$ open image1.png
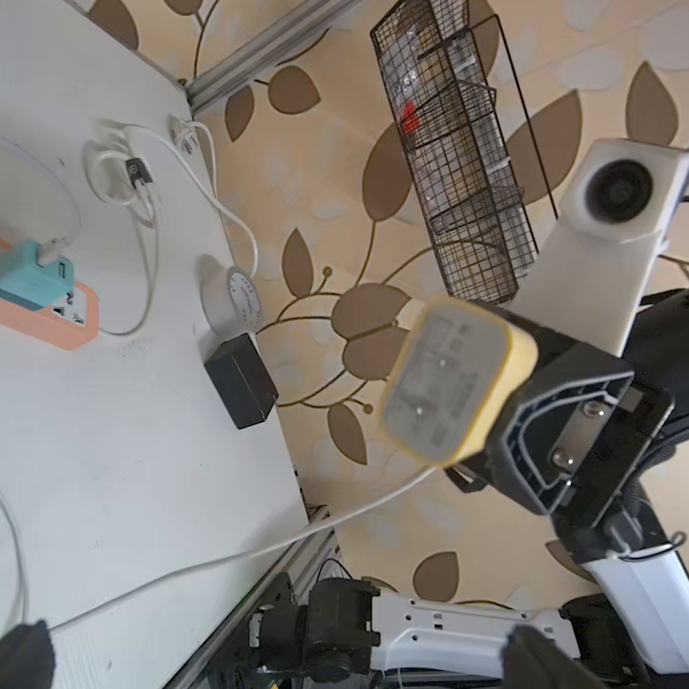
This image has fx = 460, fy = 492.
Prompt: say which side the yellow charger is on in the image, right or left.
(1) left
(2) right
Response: 2

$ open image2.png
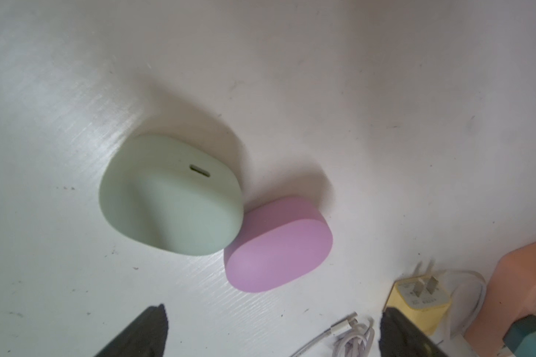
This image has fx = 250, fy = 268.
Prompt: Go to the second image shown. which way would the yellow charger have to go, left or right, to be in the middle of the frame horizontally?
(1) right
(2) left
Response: 2

